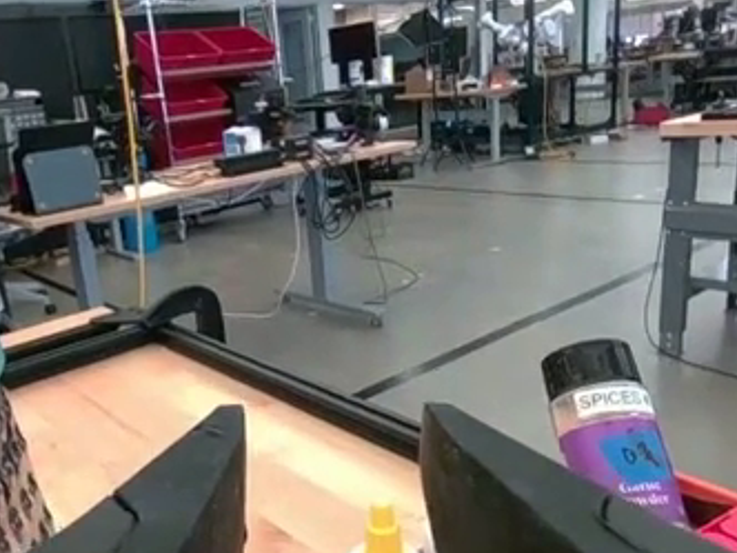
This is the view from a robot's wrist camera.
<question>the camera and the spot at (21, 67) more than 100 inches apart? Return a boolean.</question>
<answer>true</answer>
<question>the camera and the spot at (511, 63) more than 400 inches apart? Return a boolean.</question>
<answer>false</answer>
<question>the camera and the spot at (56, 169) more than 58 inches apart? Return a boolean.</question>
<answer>true</answer>
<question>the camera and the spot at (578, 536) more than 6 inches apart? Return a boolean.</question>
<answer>false</answer>
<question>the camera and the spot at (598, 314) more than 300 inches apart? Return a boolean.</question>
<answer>false</answer>
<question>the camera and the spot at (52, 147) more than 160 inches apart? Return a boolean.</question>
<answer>false</answer>
